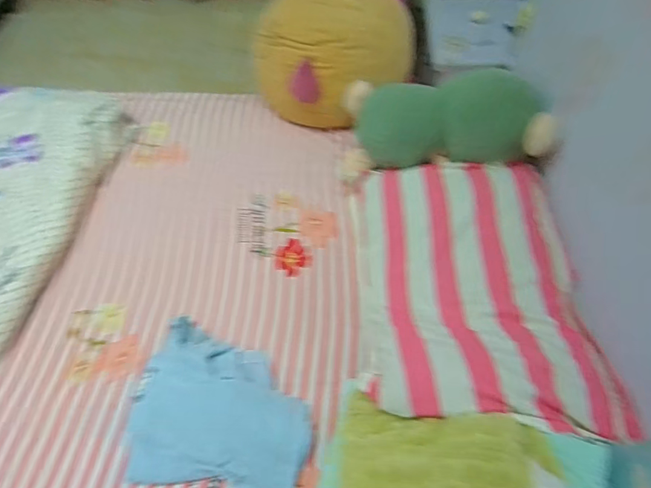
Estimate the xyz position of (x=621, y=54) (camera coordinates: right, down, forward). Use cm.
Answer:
(87.1, -55.9, 126.1)

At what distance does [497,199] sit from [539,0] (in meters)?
0.978

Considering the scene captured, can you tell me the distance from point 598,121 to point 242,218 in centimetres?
107.7

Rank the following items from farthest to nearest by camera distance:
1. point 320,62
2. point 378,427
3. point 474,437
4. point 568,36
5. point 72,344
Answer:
point 568,36 → point 320,62 → point 72,344 → point 378,427 → point 474,437

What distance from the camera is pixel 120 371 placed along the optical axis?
927 millimetres

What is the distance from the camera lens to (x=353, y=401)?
2.472ft

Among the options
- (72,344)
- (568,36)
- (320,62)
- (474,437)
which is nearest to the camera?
(474,437)

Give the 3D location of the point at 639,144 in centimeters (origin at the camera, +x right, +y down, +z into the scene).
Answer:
(81.4, -25.8, 111.3)

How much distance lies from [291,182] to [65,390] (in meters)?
0.726

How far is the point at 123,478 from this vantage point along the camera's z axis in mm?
789

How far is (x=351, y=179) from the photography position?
1.171m

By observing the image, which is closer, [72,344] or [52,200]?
[72,344]

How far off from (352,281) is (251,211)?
0.345 m

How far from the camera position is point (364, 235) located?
1.049 metres

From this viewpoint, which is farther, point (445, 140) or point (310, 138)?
point (310, 138)

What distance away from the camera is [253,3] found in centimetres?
253.6

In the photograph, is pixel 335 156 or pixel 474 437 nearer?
pixel 474 437

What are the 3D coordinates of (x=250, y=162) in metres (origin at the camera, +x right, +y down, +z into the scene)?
(-0.220, -0.239, 1.259)

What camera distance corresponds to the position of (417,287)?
3.070 ft

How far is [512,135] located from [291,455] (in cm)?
85.8

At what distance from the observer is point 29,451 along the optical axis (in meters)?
0.840

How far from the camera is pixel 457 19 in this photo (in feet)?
4.894

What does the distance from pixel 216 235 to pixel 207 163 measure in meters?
0.270
